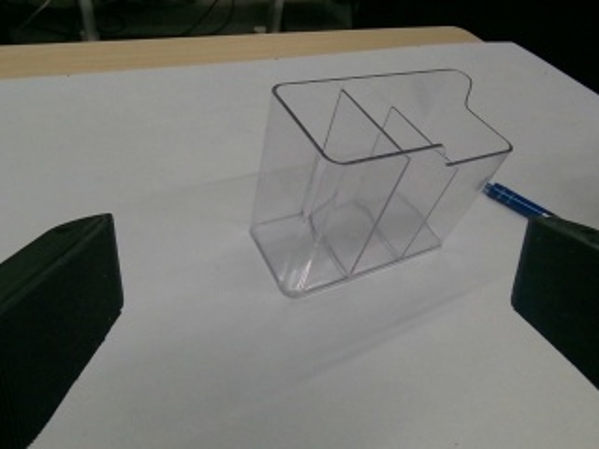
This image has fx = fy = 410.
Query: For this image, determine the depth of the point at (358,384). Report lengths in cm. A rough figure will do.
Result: 21 cm
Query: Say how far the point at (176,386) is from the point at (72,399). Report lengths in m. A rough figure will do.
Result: 0.05 m
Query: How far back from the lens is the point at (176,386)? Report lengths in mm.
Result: 191 mm
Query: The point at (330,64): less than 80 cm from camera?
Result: yes
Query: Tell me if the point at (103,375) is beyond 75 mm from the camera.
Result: yes
